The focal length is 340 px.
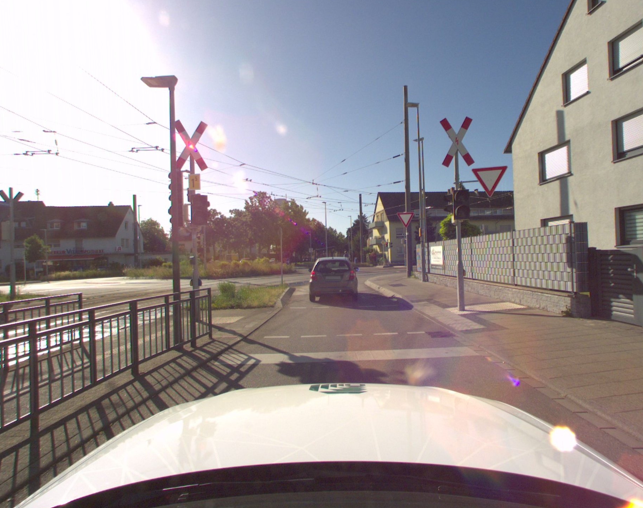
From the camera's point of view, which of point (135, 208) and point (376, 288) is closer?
point (376, 288)

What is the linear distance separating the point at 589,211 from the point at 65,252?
6127cm

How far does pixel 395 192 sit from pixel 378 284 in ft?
143

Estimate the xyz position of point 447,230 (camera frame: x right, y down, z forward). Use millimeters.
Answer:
(6636, -1225, 17753)

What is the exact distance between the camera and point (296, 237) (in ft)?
237

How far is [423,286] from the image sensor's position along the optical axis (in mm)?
14022

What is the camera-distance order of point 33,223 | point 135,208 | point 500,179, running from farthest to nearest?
point 33,223
point 135,208
point 500,179

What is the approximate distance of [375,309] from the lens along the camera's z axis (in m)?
9.66

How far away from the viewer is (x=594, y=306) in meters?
6.72

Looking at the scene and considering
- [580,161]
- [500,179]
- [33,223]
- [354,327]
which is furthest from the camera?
[33,223]

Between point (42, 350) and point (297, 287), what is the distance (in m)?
14.8

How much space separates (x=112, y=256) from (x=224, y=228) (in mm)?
20355

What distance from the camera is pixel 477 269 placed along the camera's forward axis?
1116 centimetres

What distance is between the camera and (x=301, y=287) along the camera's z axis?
17445 mm

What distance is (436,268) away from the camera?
49.9ft

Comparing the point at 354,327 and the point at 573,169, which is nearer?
the point at 354,327

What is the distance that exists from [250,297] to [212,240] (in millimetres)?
52774

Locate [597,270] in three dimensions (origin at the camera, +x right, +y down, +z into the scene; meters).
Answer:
(5.48, 0.32, 6.62)

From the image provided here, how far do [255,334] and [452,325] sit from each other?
163 inches

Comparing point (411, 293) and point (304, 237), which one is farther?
point (304, 237)

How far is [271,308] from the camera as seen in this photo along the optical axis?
1036 centimetres

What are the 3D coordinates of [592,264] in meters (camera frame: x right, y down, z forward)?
(5.49, 0.21, 6.75)

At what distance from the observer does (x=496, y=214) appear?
52956 millimetres
